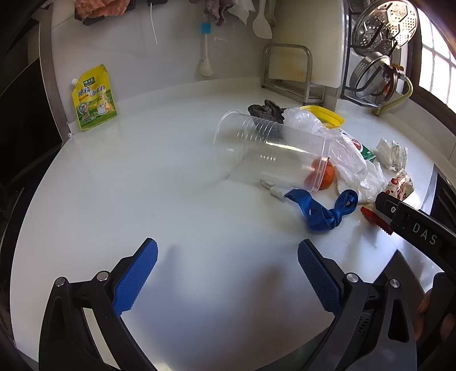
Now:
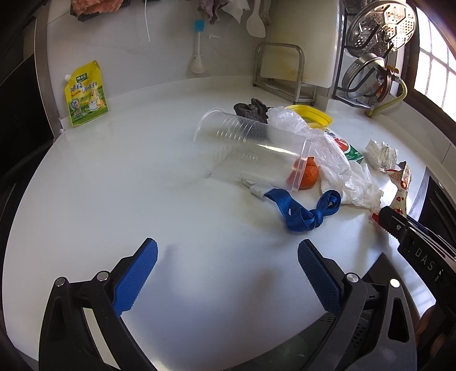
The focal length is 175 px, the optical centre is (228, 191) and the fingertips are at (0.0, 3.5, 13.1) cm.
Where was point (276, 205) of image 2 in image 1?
[297, 206]
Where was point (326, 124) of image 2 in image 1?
[338, 124]
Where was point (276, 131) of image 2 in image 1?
[294, 131]
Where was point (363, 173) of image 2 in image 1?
[377, 172]
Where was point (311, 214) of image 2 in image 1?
[331, 214]
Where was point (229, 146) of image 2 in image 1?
[246, 147]
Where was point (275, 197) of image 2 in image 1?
[296, 198]
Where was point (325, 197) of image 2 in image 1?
[343, 196]
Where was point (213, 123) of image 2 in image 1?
[232, 125]
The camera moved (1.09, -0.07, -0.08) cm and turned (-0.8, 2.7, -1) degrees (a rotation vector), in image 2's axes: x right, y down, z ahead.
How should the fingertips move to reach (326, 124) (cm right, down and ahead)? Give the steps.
Match in image 1: (338, 124)
Lens distortion: too large to triangulate
Depth by eye ≈ 22.5 cm
Right of the camera ≈ 15.2 cm
Down from the camera ≈ -10.2 cm
Offset = (right, down, depth) - fingertips = (15.2, -10.2, 22.5) - (0.0, 3.5, 13.1) = (15.2, -13.7, 9.4) cm
Would the fingertips close on that exact spot? no
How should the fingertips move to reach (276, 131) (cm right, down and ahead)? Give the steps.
Match in image 1: (294, 131)
Lens distortion: too large to triangulate
Depth by eye ≈ 14.0 cm
Right of the camera ≈ 4.2 cm
Down from the camera ≈ -5.1 cm
Offset = (right, down, depth) - fingertips = (4.2, -5.1, 14.0) - (0.0, 3.5, 13.1) = (4.2, -8.6, 0.9) cm
Would the fingertips close on that exact spot? no
